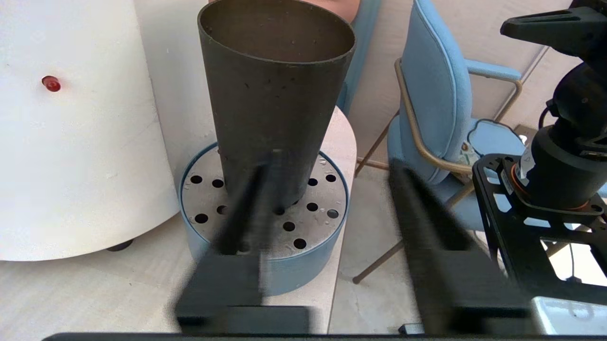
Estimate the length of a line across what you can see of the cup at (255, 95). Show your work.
Physical span ≈ 6.5 cm
Edge pixels: (207, 79), (329, 120)
Span in pixels = √((329 - 207)² + (120 - 79)²) = 129 px
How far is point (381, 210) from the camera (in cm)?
121.7
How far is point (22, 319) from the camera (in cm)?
19.2
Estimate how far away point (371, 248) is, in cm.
109.1
